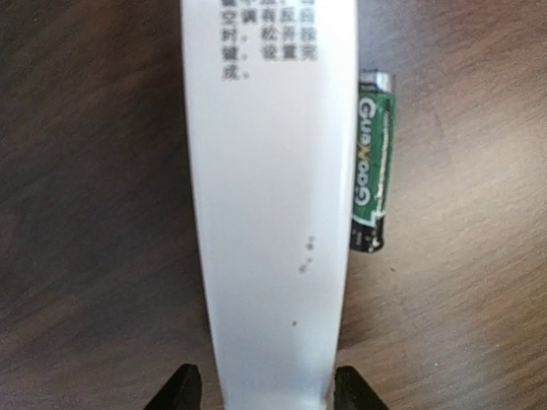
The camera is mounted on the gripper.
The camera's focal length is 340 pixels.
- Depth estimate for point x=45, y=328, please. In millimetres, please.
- 106 mm
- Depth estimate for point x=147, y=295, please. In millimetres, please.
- 98 mm
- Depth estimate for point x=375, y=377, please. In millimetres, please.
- 110 mm
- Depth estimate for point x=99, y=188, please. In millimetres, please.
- 85 mm
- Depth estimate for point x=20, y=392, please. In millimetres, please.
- 127 mm
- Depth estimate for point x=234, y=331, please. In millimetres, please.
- 69 mm
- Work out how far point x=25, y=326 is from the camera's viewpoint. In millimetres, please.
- 107 mm
